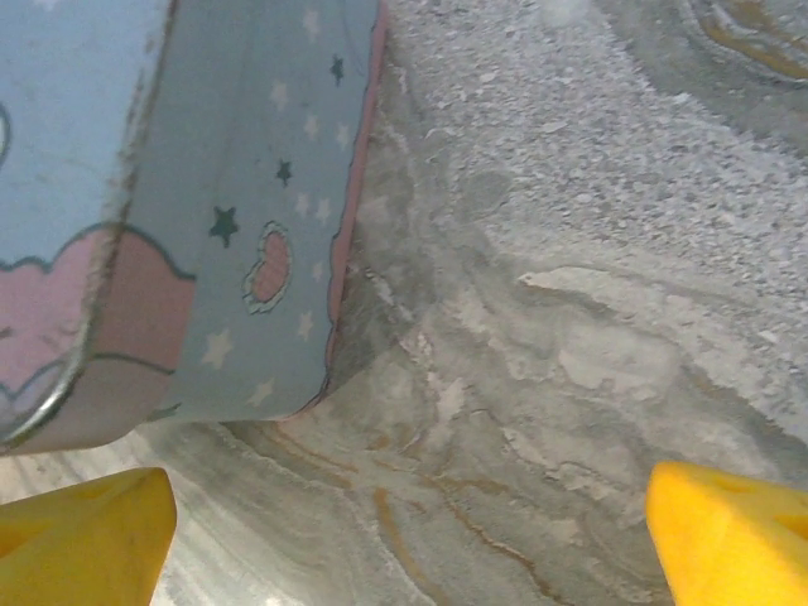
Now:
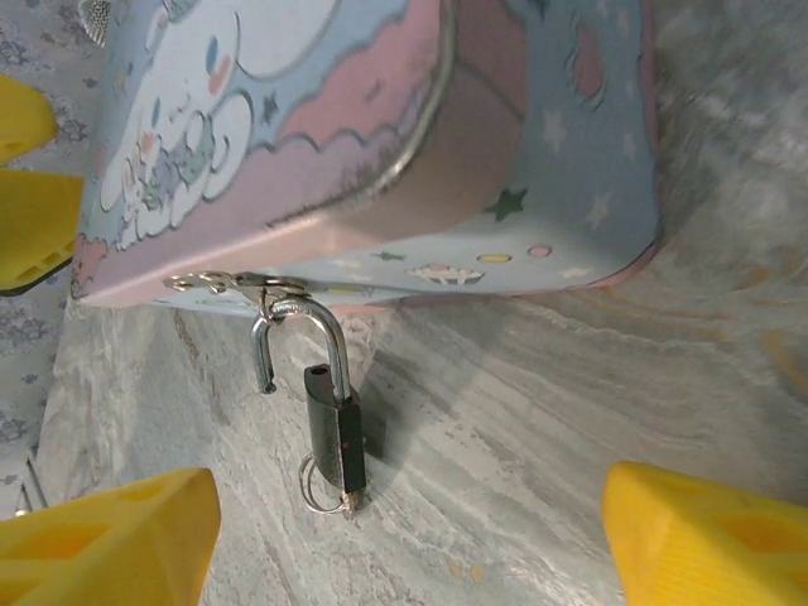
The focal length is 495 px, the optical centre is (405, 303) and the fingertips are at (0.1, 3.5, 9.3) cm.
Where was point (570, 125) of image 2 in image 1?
[239, 335]
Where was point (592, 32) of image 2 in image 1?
[284, 235]
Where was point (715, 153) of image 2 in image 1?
[376, 330]
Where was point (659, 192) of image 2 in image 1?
[332, 348]
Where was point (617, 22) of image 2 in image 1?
[318, 212]
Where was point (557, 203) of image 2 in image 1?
[214, 403]
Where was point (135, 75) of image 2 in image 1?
out of view
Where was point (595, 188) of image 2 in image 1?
[258, 379]
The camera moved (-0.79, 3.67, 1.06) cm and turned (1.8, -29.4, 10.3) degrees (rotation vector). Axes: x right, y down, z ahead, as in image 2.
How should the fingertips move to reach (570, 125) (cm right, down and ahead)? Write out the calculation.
Same point in image 1: (239, 335)
Lens distortion: small
With the camera's turn undone = (239, 335) rotated by (-1.8, 29.4, -10.3) degrees = (508, 355)
Disparity in y = 355 - 125 = 230 px
Pixels from centre = 355 - 303 = 52 px
Depth = (focal length × move down - pixels from centre × move ahead) / disparity = (495 × 3.67 - 52 × 1.06) / 230 = (1816.65 - 55.12) / 230 = 1761.53 / 230 = 7.7 cm
Right of the camera = (x - centre x) × depth / focal length = (570 - 405) × 7.7 / 495 = 2.6 cm
Down from the camera = (y - centre y) × depth / focal length = (125 - 303) × 7.7 / 495 = -2.8 cm
From the fingertips = (right, down, depth) - fingertips = (2.6, -2.8, 7.7) - (0.1, 3.5, 9.3) = (2.5, -6.3, -1.6) cm
Between the fingers? no
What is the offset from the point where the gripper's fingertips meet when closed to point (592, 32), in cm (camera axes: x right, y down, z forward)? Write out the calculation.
Same point in image 1: (284, 235)
Lens distortion: small
With the camera's turn undone = (284, 235) rotated by (-1.8, 29.4, -10.3) degrees = (533, 250)
Disparity in y = 250 - 32 = 218 px
Pixels from centre = 250 - 303 = -53 px
Depth = (focal length × move down - pixels from centre × move ahead) / disparity = (495 × 3.67 - (-53) × 1.06) / 218 = (1816.65 - (-56.18)) / 218 = 1872.83 / 218 = 8.6 cm
Right of the camera = (x - centre x) × depth / focal length = (592 - 405) × 8.6 / 495 = 3.2 cm
Down from the camera = (y - centre y) × depth / focal length = (32 - 303) × 8.6 / 495 = -4.7 cm
From the fingertips = (right, down, depth) - fingertips = (3.2, -4.7, 8.6) - (0.1, 3.5, 9.3) = (3.1, -8.2, -0.7) cm
Between the fingers? no
